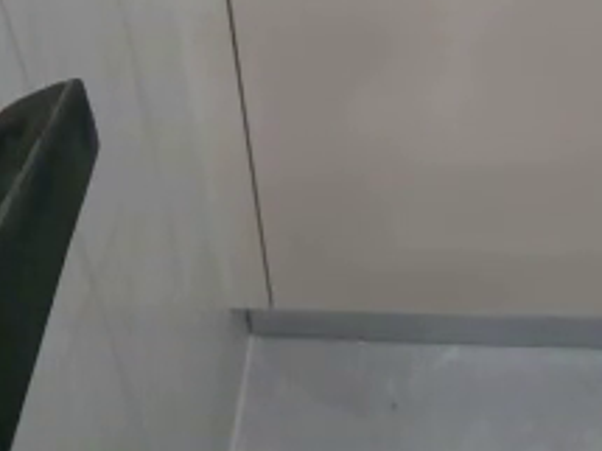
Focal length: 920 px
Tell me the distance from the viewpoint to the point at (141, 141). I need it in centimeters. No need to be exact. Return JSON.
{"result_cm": 50}
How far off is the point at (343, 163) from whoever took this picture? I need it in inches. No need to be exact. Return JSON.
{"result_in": 25}
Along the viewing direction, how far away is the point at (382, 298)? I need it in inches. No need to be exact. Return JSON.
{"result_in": 30}
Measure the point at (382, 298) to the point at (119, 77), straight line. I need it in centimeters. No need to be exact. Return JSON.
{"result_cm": 37}
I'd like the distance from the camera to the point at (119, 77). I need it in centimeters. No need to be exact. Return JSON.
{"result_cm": 45}
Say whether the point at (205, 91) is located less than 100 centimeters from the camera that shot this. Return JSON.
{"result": true}
